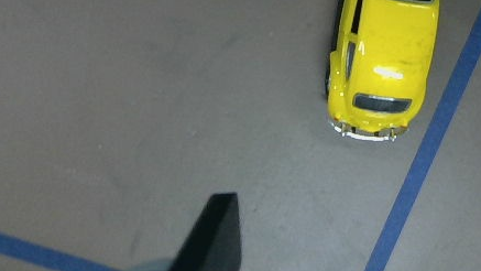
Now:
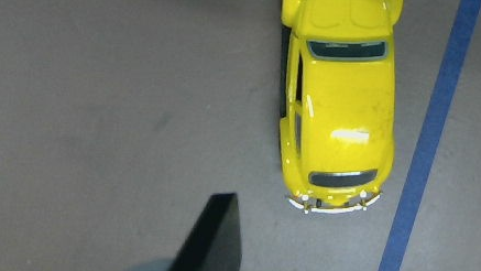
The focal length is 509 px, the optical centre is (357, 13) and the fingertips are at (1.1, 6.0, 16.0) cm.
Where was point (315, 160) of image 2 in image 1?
[362, 82]
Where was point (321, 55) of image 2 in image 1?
out of view
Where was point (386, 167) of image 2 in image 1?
[418, 103]
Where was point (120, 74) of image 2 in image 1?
out of view
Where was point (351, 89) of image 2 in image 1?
[401, 24]
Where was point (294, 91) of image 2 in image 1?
[350, 24]
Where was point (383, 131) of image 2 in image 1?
[423, 65]
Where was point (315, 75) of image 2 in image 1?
[372, 9]
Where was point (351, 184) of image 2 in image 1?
[388, 110]
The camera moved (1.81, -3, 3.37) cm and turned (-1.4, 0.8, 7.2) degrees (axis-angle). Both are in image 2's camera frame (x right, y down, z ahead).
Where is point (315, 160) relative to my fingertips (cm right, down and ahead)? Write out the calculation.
Match in image 1: (362, 82)
Lens distortion: small
With the camera's turn undone = (362, 82) rotated by (1.4, -0.8, -7.2) degrees = (363, 69)
Parallax in y = 69 - 160 = -91 px
Pixels from centre = 69 - 13 = 56 px
Depth = (focal length · move down - pixels from centre · move ahead) / parallax = (509 · (-3) - 56 · 3.37) / (-91) = (-1527 - 188.72) / (-91) = -1715.72 / (-91) = 18.9 cm
Right of the camera = (x - centre x) · depth / focal length = (315 - 357) · 18.9 / 509 = -1.6 cm
Down from the camera = (y - centre y) · depth / focal length = (160 - 13) · 18.9 / 509 = 5.5 cm
Offset = (right, down, depth) - fingertips = (-1.6, 5.5, 18.9) - (1.1, 6.0, 16.0) = (-2.7, -0.5, 2.9) cm
Would closing now pinch that exact spot? no
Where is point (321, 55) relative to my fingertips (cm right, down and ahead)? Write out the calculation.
Match in image 1: out of view, so can't triangulate
Estimated depth ≈ 18.6 cm
Right of the camera = (x - centre x) · depth / focal length = (321 - 357) · 18.6 / 509 = -1.3 cm
Down from the camera = (y - centre y) · depth / focal length = (55 - 13) · 18.6 / 509 = 1.5 cm
Offset = (right, down, depth) - fingertips = (-1.3, 1.5, 18.6) - (1.1, 6.0, 16.0) = (-2.4, -4.5, 2.6) cm
Would closing now pinch that exact spot? no
